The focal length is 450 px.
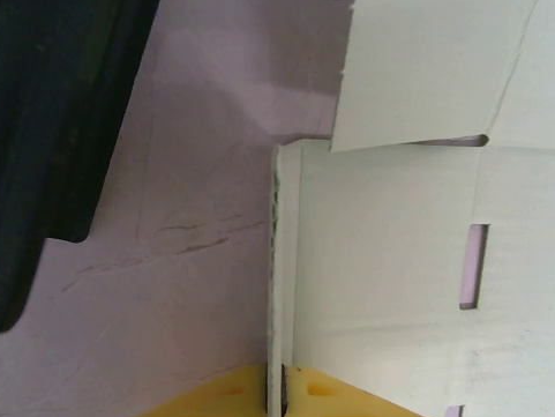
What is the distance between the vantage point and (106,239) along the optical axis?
8.4cm

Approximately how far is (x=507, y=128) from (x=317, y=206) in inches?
1.82

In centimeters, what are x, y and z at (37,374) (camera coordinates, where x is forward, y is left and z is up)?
(8.5, 4.6, -3.2)

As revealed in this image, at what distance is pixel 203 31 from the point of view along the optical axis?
83 mm

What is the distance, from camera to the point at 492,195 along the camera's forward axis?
10.2cm

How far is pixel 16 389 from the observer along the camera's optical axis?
0.084 metres

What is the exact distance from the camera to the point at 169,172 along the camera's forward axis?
0.280 ft

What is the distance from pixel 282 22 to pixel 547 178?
0.070 meters

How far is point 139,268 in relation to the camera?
0.087 m

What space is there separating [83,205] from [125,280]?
0.017m

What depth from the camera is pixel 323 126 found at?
9.1 cm

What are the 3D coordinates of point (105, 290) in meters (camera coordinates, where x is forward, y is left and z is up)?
(0.086, 0.033, -0.016)

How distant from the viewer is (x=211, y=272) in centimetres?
9.0

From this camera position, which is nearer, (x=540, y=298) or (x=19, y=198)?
(x=19, y=198)

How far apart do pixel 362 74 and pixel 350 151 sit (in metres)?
0.015

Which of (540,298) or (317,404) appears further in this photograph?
(540,298)

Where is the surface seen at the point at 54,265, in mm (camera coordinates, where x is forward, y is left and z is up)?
(83, 41, -10)

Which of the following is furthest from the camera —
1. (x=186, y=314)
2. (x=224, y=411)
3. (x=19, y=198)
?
(x=186, y=314)

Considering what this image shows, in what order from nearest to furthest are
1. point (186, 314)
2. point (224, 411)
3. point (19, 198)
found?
point (19, 198), point (224, 411), point (186, 314)

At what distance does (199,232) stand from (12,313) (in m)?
0.047

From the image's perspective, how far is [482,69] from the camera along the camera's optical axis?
0.095 metres

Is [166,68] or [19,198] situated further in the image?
[166,68]
